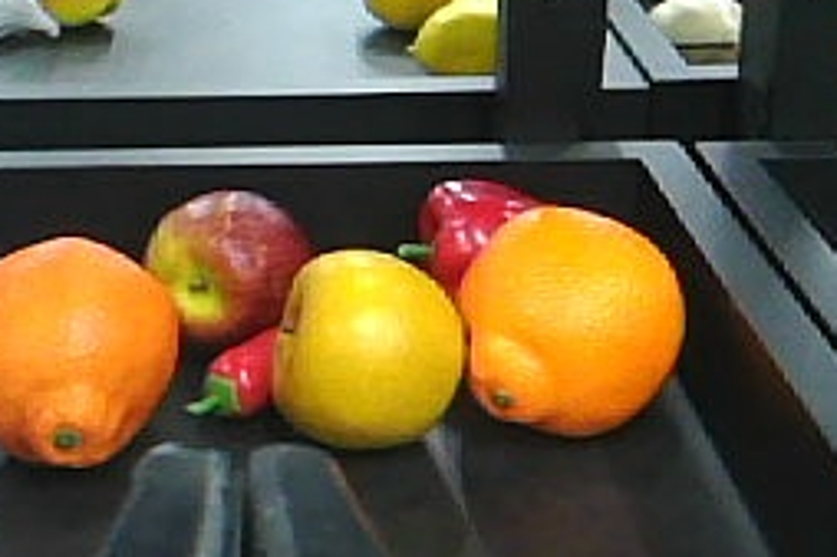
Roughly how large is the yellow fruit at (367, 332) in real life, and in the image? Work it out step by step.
True size ~ 8.2 cm
Edges: (367, 252), (367, 449)
Size in pixels = 449 - 252 = 197 px
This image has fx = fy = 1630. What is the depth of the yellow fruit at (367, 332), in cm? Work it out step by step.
Distance from the camera = focal length * true size / size in pixels = 1630 * 8.2 / 197 = 67.8 cm
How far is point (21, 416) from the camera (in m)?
0.656
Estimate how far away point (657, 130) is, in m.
0.922
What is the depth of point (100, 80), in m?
1.163
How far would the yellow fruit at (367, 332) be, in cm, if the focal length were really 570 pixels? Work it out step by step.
Distance from the camera = focal length * true size / size in pixels = 570 * 8.2 / 197 = 23.7 cm
